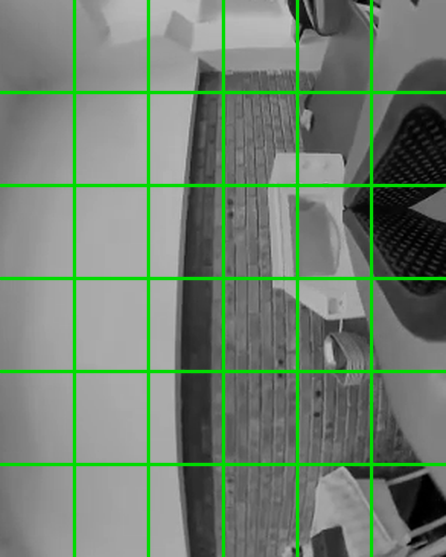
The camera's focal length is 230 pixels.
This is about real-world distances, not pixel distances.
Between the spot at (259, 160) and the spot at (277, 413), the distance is 129 cm.
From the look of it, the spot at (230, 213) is 113 cm from the camera.
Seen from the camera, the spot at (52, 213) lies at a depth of 109 cm.
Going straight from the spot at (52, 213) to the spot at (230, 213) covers 100 cm.
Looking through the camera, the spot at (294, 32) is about 87 cm away.
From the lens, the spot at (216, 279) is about 112 cm away.
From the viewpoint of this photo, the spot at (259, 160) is 114 cm away.
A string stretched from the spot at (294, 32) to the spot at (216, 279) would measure 160 cm.
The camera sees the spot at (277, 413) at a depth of 105 cm.
